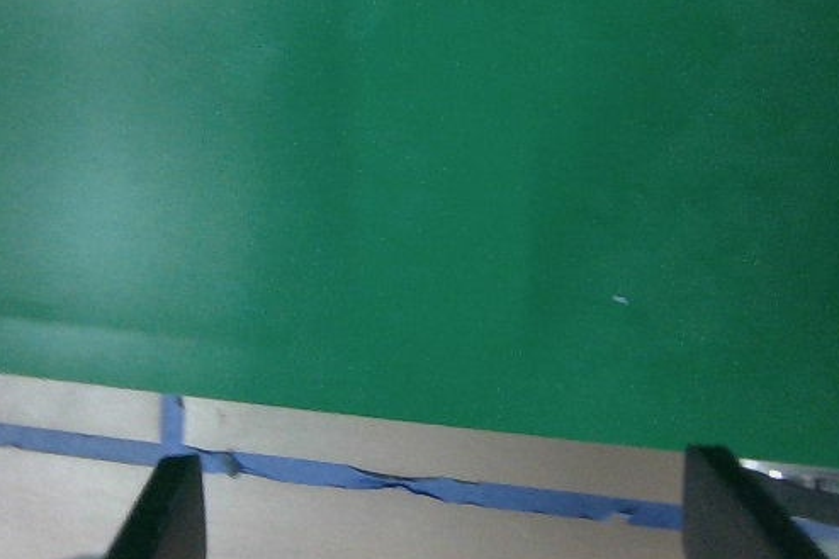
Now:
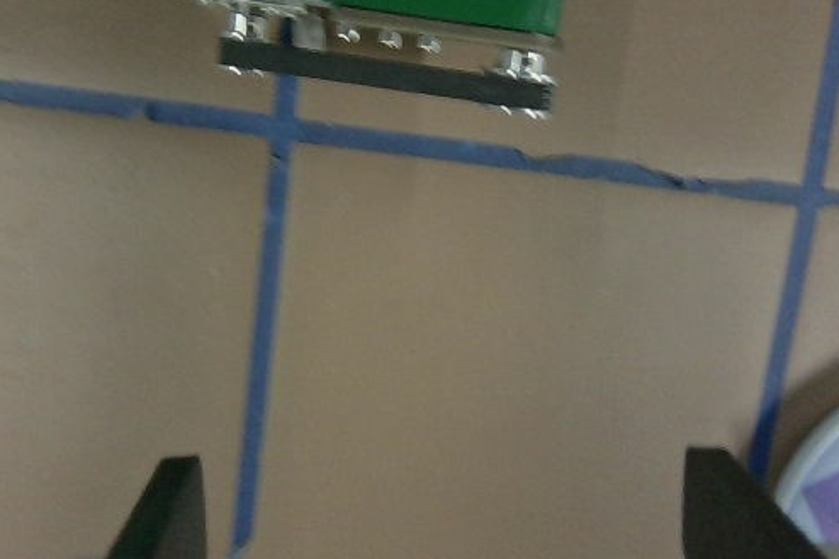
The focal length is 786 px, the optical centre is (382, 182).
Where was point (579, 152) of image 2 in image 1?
out of view
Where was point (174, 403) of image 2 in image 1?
out of view
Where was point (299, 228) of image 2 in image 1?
out of view
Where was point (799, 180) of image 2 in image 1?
out of view
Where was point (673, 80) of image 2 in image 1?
out of view
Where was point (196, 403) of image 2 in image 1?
out of view
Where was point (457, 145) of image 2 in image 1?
out of view
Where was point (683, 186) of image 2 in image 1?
out of view
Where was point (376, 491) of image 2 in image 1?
out of view
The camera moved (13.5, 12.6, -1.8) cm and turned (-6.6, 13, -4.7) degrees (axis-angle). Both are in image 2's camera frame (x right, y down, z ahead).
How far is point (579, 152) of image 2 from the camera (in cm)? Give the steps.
Match in image 1: out of view, so can't triangulate
Estimated depth ≈ 35.4 cm
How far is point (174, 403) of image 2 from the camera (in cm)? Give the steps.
Match in image 1: out of view, so can't triangulate
Estimated depth ≈ 36.3 cm
